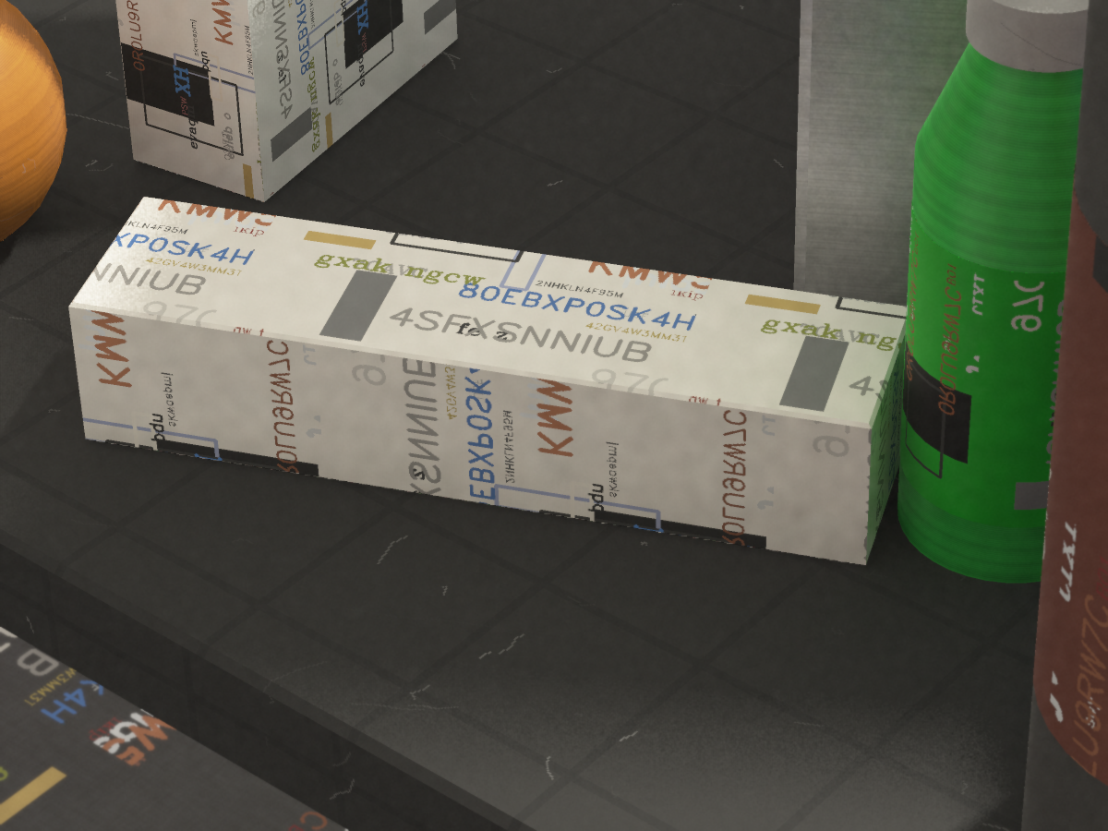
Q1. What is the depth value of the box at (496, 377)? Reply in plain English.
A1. Depth: 73.5 centimetres.

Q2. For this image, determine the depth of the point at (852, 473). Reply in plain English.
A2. It's about 72.4 centimetres away.

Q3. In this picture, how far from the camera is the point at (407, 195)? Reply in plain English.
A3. About 85.7 centimetres from the camera.

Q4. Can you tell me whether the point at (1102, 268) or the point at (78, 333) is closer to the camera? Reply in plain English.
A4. It looks like the point at (1102, 268) is nearer.

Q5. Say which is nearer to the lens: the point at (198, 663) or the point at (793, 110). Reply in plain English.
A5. That would be the point at (198, 663).

